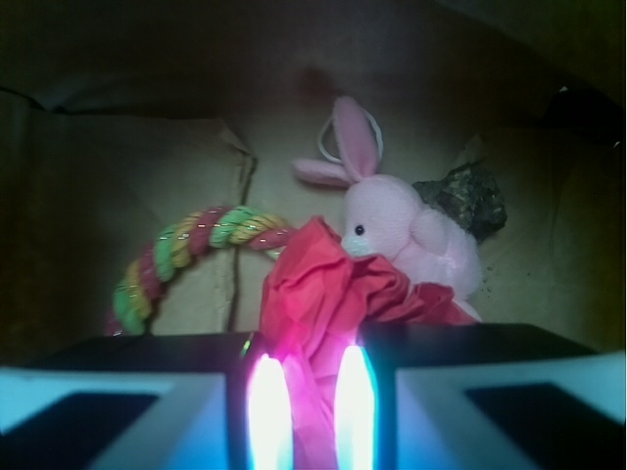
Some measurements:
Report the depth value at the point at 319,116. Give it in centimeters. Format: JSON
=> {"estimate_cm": 16}
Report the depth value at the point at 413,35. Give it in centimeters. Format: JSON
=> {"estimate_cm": 12}
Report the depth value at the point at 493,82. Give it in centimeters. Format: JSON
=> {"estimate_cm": 14}
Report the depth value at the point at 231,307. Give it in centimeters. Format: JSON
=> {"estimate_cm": 16}
